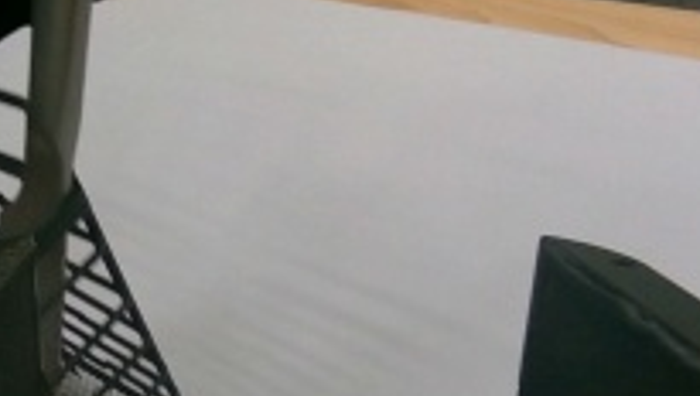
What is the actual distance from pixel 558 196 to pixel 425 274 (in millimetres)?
67

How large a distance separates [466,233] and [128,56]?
0.860 feet

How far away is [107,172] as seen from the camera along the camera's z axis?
1.227 feet

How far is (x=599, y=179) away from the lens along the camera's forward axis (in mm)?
329

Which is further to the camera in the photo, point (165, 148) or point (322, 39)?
point (322, 39)

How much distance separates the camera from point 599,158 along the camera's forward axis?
338 mm

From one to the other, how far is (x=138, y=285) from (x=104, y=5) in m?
0.293

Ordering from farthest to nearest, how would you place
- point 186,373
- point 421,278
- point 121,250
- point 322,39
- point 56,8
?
point 322,39 → point 121,250 → point 421,278 → point 186,373 → point 56,8

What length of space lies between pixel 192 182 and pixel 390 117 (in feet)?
0.337

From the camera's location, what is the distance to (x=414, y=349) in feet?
0.895

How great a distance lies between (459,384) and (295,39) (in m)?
0.255

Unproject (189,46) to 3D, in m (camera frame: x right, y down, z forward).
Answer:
(-0.101, -0.095, 0.461)

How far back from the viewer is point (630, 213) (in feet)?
1.023

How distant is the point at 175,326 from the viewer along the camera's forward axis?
29.2 cm

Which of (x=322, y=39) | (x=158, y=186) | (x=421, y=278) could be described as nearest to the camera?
(x=421, y=278)

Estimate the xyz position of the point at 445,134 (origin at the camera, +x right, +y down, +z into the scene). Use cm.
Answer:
(4.3, -2.9, 36.4)

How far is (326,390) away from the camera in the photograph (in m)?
0.263

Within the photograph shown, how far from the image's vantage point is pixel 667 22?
44.6 centimetres

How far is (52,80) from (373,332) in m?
0.176

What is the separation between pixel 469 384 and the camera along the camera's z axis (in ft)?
0.851

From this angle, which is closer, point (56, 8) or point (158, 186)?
point (56, 8)

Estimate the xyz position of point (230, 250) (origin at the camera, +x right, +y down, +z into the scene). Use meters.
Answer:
(-0.053, 0.023, 0.321)

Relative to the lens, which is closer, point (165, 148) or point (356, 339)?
point (356, 339)
